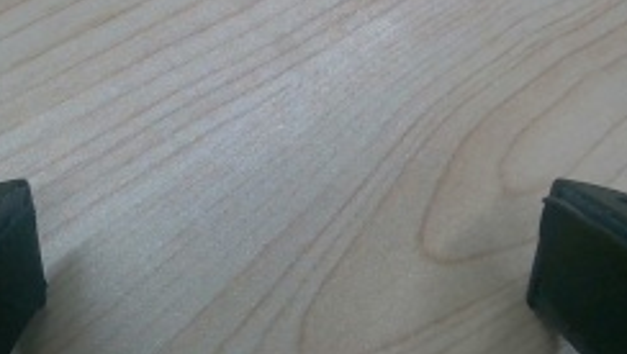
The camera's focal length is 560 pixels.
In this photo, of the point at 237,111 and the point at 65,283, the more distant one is the point at 237,111.
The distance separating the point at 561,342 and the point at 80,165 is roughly 9 cm.
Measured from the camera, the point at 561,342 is 10 cm away.
